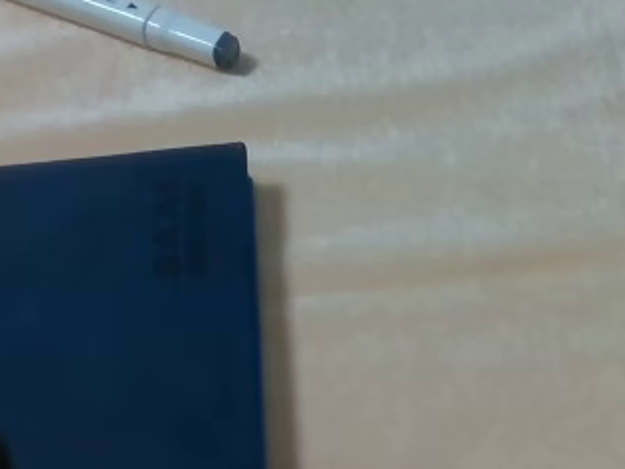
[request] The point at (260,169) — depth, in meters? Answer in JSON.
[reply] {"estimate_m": 0.463}
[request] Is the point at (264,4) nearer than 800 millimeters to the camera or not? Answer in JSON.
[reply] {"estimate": true}
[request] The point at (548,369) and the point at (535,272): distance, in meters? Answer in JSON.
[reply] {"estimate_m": 0.040}
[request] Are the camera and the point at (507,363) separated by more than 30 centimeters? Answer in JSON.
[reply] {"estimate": true}
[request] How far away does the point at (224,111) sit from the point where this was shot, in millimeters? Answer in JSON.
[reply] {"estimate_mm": 482}
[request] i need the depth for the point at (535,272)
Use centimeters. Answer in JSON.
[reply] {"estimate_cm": 42.6}
